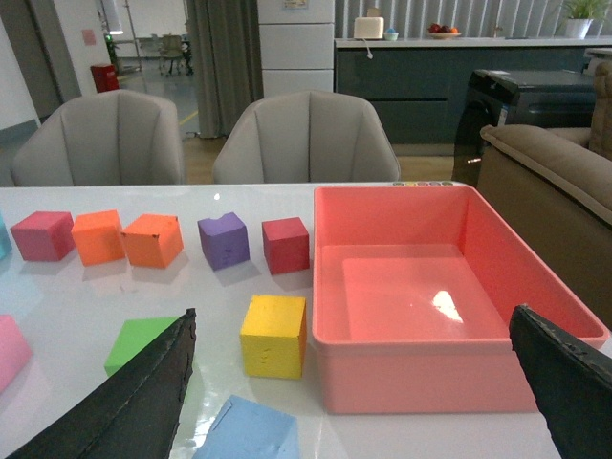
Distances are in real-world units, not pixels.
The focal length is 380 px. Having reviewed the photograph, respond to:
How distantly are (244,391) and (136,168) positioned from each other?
2.773ft

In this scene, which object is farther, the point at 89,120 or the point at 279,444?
the point at 89,120

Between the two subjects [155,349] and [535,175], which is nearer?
[155,349]

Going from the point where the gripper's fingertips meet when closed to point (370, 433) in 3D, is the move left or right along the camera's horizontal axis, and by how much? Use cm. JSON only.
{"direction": "right", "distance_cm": 5.2}

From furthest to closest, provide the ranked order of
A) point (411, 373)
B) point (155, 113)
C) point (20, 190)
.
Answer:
point (155, 113) > point (20, 190) > point (411, 373)

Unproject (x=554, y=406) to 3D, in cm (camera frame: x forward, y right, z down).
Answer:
(8.4, 5.5, 3.8)

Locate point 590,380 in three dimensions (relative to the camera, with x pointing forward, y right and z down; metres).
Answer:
(0.073, 0.055, 0.028)

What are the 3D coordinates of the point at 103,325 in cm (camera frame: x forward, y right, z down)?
(48.3, -25.9, 11.7)

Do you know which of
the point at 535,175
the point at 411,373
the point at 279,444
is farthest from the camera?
the point at 535,175

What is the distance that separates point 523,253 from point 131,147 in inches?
38.75

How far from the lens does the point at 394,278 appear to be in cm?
55.1

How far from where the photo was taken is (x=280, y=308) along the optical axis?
1.341 ft

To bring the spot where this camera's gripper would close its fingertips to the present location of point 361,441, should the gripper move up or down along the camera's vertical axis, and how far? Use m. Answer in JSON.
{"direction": "down", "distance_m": 0.167}

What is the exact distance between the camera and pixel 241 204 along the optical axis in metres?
0.79

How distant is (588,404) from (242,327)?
33.9 cm

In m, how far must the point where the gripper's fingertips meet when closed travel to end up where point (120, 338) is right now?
0.34

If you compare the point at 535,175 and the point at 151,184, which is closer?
the point at 151,184

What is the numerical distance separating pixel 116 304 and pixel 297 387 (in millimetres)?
287

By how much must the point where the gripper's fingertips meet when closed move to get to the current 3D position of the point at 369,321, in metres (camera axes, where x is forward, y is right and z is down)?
(0.376, 0.071, 0.087)

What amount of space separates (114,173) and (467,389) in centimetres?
106.0

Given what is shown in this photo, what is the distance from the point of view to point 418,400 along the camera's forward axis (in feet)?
1.15

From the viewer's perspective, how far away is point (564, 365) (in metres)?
0.08

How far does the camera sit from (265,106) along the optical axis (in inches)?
40.51

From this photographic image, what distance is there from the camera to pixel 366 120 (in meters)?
1.00

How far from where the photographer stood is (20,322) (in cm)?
49.0

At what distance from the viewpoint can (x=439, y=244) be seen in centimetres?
62.4

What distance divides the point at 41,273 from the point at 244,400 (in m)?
0.46
